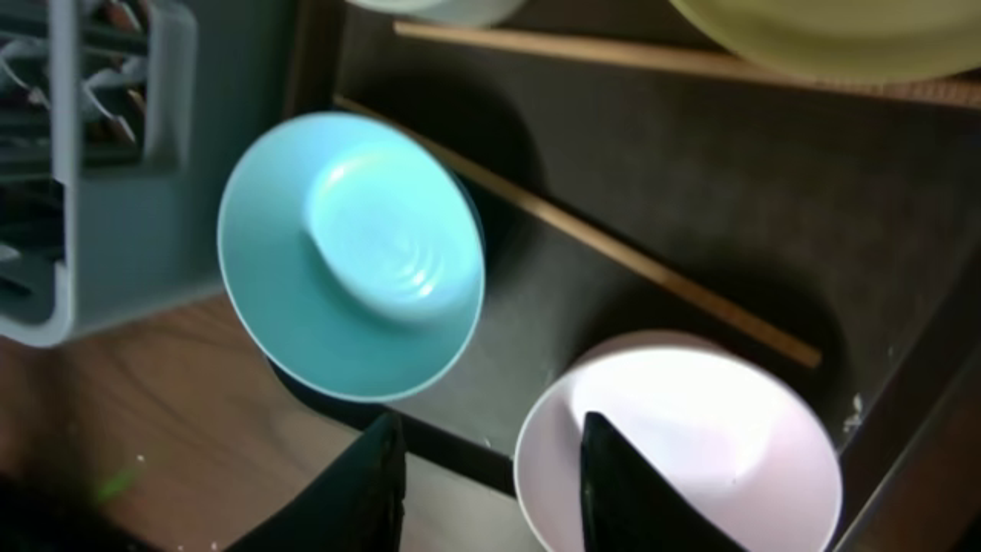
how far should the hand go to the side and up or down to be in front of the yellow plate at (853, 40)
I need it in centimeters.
Right: 13.0 cm, up: 7.4 cm

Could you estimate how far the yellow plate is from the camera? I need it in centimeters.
17.5 cm

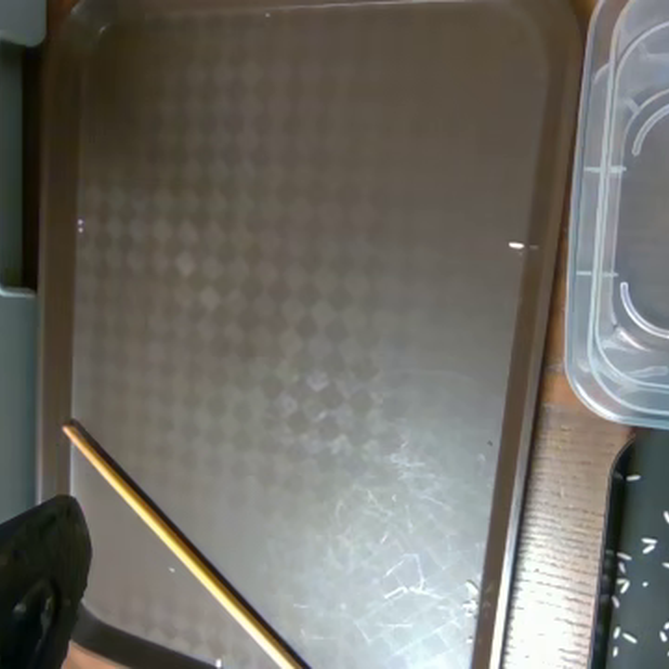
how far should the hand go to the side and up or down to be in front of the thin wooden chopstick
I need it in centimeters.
Left: 9.8 cm, down: 21.6 cm

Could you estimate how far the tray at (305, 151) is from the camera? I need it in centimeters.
31.3 cm

